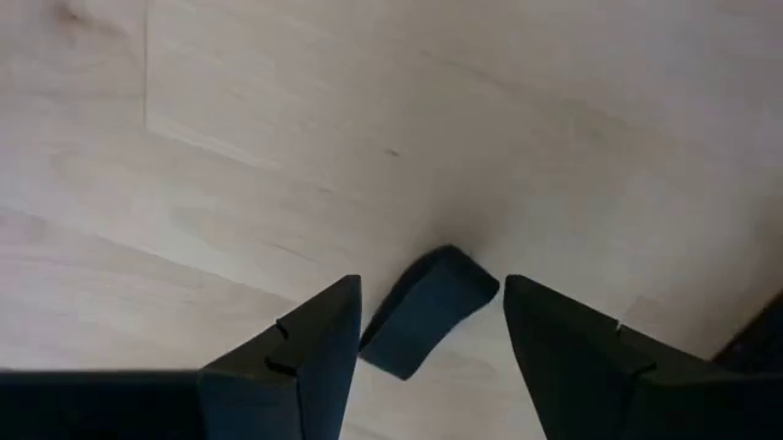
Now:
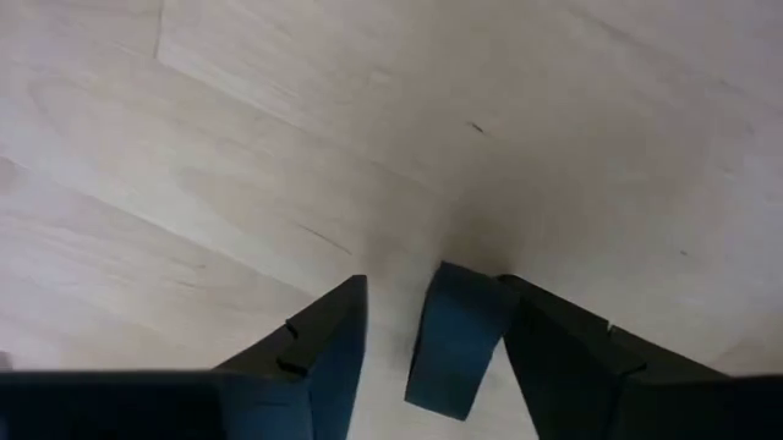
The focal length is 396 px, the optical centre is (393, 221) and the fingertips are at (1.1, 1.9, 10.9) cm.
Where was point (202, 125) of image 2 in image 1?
[190, 174]
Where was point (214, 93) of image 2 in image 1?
[196, 149]
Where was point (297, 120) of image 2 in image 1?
[263, 164]
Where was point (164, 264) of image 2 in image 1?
[168, 288]
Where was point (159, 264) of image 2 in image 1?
[164, 288]
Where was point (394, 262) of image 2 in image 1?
[363, 267]
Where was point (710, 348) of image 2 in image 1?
[619, 305]
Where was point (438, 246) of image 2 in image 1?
[402, 250]
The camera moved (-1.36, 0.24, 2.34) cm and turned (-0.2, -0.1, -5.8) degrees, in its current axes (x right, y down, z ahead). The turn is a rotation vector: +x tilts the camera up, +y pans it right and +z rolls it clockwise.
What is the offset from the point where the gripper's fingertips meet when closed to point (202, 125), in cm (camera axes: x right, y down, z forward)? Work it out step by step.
In image 1: (190, 174)
Lens distortion: small
With the camera's turn undone = (190, 174) rotated by (0.2, 0.1, 5.8) degrees = (197, 152)
Shift in y = 152 - 125 = 27 px
Pixels from centre = 152 - 221 = -69 px
Depth = (focal length × move down - pixels from centre × move ahead) / shift = (396 × 0.24 - (-69) × 2.34) / 27 = (95.04 - (-161.46)) / 27 = 256.5 / 27 = 9.5 cm
Right of the camera = (x - centre x) × depth / focal length = (202 - 393) × 9.5 / 396 = -4.6 cm
Down from the camera = (y - centre y) × depth / focal length = (125 - 221) × 9.5 / 396 = -2.3 cm
Offset = (right, down, depth) - fingertips = (-4.6, -2.3, 9.5) - (1.1, 1.9, 10.9) = (-5.7, -4.2, -1.4) cm
Would the fingertips close on that exact spot? no
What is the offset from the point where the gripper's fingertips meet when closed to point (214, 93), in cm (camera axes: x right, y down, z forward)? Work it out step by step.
In image 1: (196, 149)
Lens distortion: small
With the camera's turn undone = (196, 149) rotated by (0.2, 0.1, 5.8) degrees = (205, 128)
Shift in y = 128 - 93 = 35 px
Pixels from centre = 128 - 221 = -93 px
Depth = (focal length × move down - pixels from centre × move ahead) / shift = (396 × 0.24 - (-93) × 2.34) / 35 = (95.04 - (-217.62)) / 35 = 312.66 / 35 = 8.9 cm
Right of the camera = (x - centre x) × depth / focal length = (214 - 393) × 8.9 / 396 = -4.0 cm
Down from the camera = (y - centre y) × depth / focal length = (93 - 221) × 8.9 / 396 = -2.9 cm
Offset = (right, down, depth) - fingertips = (-4.0, -2.9, 8.9) - (1.1, 1.9, 10.9) = (-5.1, -4.8, -2.0) cm
Would the fingertips close on that exact spot? no
